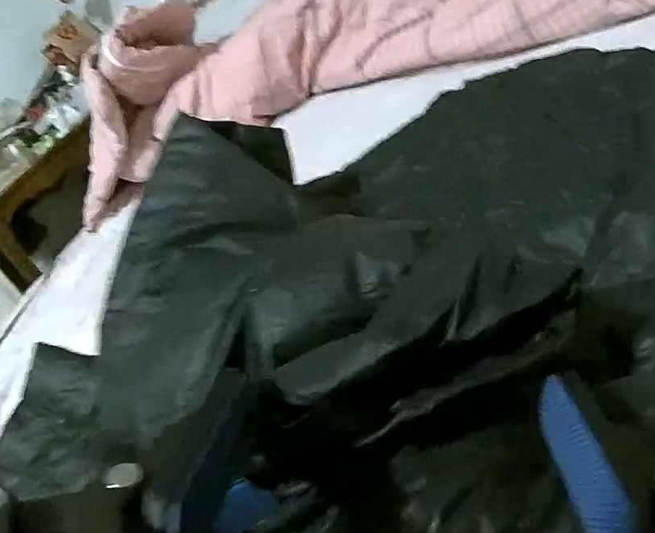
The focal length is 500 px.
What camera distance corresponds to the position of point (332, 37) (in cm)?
67.0

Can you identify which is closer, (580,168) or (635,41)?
(580,168)

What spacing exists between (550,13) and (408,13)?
8.08 inches

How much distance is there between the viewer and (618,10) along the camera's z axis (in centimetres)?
35.0

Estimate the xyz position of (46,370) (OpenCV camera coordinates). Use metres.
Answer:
(-0.182, 0.067, 0.277)

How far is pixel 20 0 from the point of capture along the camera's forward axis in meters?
1.559

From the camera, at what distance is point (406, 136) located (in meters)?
0.362

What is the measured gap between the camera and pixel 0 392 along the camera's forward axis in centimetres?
56.3

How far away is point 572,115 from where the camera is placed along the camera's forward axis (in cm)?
25.6

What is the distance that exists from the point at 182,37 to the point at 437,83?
0.662 m

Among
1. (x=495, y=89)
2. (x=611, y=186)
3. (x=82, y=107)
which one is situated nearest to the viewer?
(x=611, y=186)

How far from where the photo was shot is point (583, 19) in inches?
14.73

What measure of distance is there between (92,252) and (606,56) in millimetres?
812

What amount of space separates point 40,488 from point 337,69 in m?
0.597

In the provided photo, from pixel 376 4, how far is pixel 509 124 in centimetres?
39.8

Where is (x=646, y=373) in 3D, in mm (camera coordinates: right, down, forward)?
(99, 35, 130)

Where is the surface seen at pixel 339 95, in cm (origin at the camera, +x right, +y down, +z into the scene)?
(1.3, -23.4, 65.7)

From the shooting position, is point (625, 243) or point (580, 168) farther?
point (580, 168)

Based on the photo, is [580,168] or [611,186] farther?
[580,168]

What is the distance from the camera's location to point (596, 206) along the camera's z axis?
0.195m

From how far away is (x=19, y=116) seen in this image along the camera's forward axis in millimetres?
1492

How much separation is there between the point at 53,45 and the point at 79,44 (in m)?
0.116

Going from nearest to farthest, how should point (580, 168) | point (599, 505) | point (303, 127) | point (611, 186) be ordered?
point (599, 505), point (611, 186), point (580, 168), point (303, 127)
